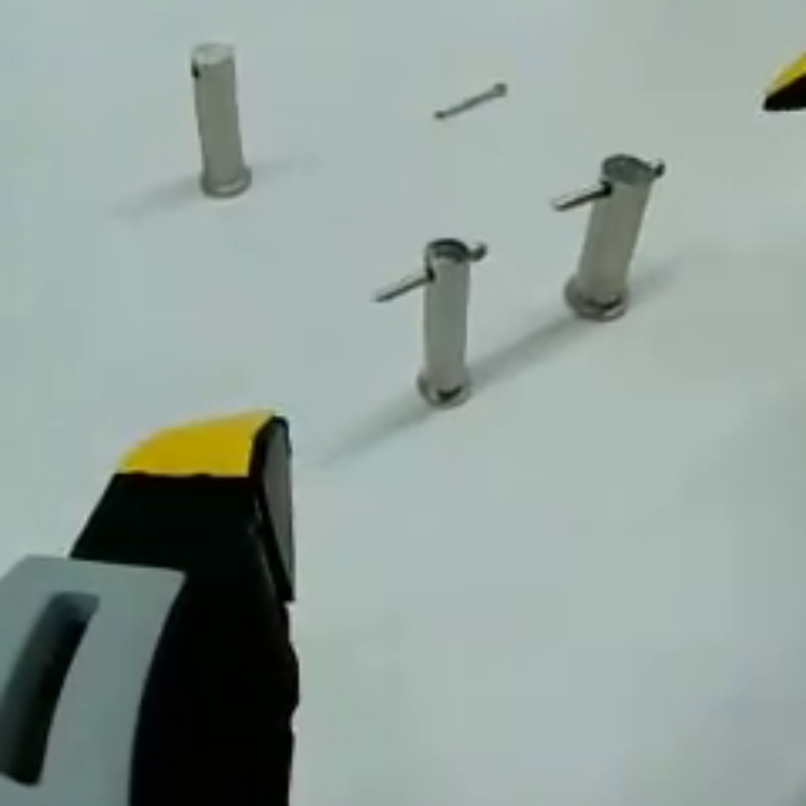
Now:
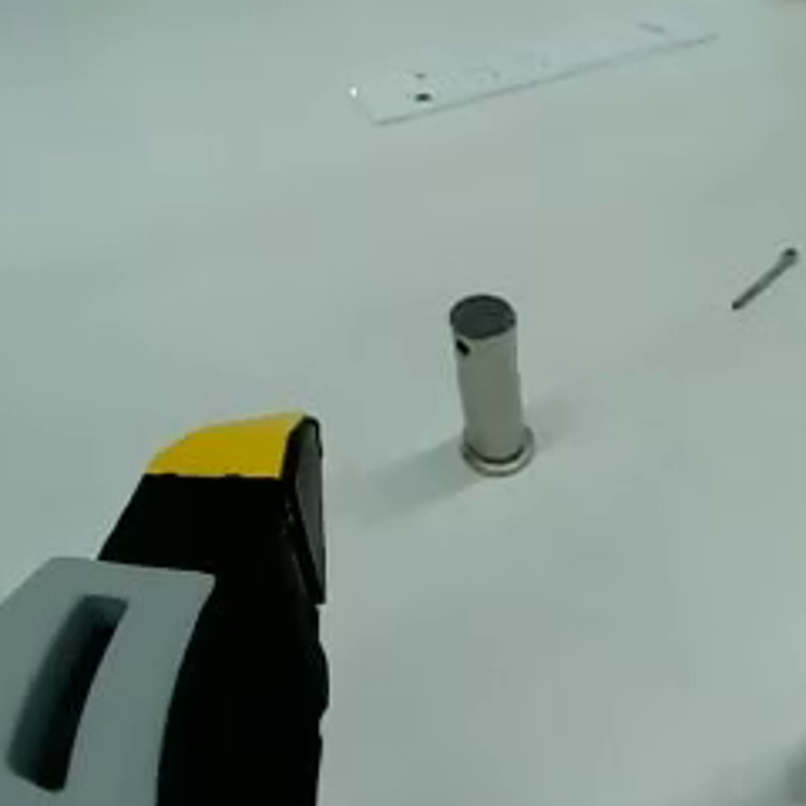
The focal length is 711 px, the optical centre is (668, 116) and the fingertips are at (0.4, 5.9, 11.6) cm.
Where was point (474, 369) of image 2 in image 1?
[201, 97]
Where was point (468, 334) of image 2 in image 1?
[199, 64]
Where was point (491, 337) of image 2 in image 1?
[214, 68]
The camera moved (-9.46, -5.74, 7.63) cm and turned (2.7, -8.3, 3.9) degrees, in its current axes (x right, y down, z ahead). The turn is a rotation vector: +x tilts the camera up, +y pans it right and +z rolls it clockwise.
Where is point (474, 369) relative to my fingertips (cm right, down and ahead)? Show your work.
Match in image 1: (201, 97)
Lens distortion: too large to triangulate
Depth ~ 19.1 cm
Right of the camera ~ -5.6 cm
Down from the camera ~ 7.3 cm
Offset = (right, down, depth) - fingertips = (-5.6, 7.3, 19.1) - (0.4, 5.9, 11.6) = (-6.0, 1.4, 7.5) cm
Would the fingertips close on that exact spot? no
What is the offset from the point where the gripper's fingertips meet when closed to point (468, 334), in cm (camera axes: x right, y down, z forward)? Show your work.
Match in image 1: (199, 64)
Lens distortion: too large to triangulate
Depth ~ 18.5 cm
Right of the camera ~ -5.6 cm
Down from the camera ~ 6.0 cm
Offset = (right, down, depth) - fingertips = (-5.6, 6.0, 18.5) - (0.4, 5.9, 11.6) = (-6.0, 0.1, 6.9) cm
Would the fingertips close on that exact spot? no
